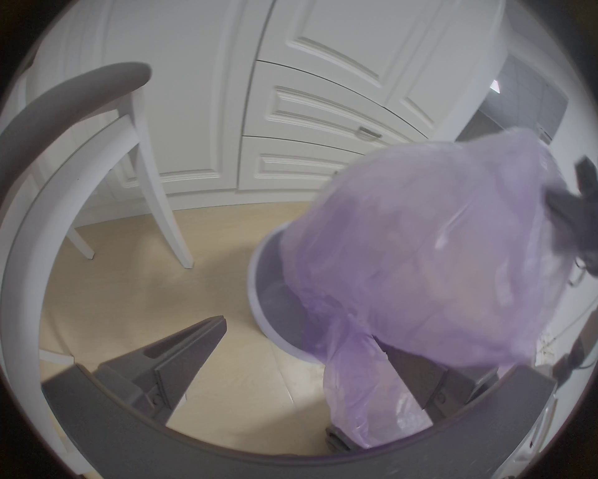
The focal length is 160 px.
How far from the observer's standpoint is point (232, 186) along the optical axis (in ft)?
1.578

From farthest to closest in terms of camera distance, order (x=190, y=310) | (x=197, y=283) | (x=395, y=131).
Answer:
(x=395, y=131) → (x=197, y=283) → (x=190, y=310)

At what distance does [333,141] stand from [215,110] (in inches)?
13.54

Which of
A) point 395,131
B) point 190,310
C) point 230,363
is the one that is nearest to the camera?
point 230,363

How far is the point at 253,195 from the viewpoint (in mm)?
551

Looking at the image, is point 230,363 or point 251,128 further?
point 251,128

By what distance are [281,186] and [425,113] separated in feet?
2.121

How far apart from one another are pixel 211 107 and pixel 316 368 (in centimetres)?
66.6

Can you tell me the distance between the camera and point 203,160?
1.202 feet

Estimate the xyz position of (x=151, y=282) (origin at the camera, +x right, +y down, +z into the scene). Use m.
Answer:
(-0.395, 0.113, 0.332)

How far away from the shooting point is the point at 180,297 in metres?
0.342

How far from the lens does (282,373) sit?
0.316 metres

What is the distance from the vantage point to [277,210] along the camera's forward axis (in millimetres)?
610

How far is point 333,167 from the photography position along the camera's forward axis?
55.6 centimetres

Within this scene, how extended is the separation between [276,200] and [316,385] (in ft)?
2.012

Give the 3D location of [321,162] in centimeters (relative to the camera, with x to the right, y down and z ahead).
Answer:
(7.8, -26.7, 51.7)

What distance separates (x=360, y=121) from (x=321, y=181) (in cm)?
25.6

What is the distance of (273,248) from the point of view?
258mm

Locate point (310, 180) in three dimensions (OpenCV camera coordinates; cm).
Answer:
(4.1, -22.1, 57.4)

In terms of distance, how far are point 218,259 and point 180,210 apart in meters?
0.238

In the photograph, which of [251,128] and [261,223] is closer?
[251,128]

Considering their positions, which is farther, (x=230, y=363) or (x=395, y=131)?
(x=395, y=131)

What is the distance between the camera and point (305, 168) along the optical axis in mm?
518
